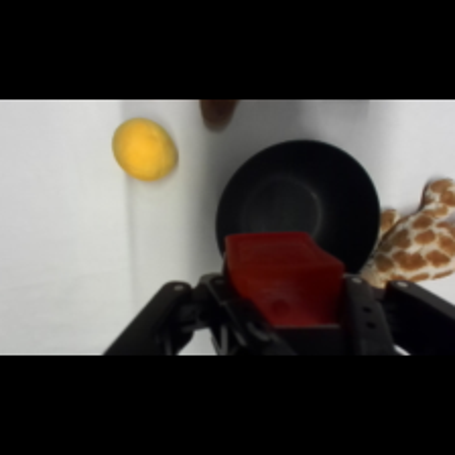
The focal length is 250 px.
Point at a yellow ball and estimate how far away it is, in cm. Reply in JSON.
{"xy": [145, 149], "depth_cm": 25.0}
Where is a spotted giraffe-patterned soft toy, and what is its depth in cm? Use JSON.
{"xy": [421, 244], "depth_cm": 28.2}
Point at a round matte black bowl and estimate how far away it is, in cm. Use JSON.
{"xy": [305, 173], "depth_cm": 29.7}
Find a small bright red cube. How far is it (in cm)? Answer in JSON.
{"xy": [281, 277], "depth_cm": 11.1}
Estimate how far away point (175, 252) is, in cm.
32.8
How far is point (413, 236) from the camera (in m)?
0.287
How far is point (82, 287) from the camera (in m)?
0.333
